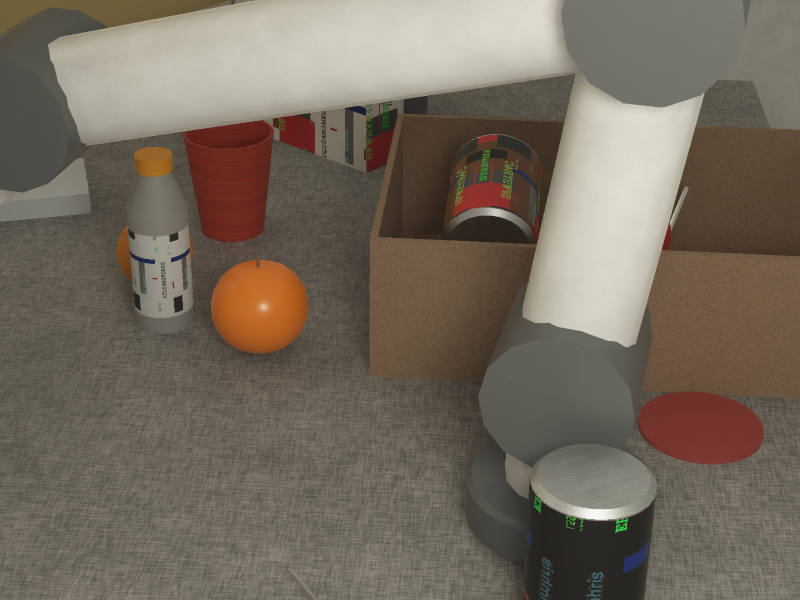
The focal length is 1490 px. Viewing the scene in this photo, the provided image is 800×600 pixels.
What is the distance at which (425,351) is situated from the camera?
116.0cm

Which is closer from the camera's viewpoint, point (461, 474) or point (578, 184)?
point (578, 184)

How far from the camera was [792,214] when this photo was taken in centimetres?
135.6

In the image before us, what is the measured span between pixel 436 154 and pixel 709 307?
33.7cm

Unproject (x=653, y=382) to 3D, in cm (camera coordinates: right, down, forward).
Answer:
(19.7, 6.4, 115.7)

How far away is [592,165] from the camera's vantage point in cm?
85.4

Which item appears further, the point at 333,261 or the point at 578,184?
the point at 333,261

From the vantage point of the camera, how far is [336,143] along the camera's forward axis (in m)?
1.537

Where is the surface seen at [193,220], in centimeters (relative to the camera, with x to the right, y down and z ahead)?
(-19.7, -7.6, 142.2)

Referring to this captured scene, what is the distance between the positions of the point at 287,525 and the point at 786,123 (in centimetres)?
333.0

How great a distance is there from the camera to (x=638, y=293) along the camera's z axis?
900mm

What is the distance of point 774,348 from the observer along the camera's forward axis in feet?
3.721

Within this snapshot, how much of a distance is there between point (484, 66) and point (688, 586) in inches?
14.14

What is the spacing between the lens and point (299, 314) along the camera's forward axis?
1179 millimetres

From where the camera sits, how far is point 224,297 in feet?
3.840

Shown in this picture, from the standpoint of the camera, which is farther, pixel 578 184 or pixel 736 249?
pixel 736 249

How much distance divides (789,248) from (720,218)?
7.1 centimetres
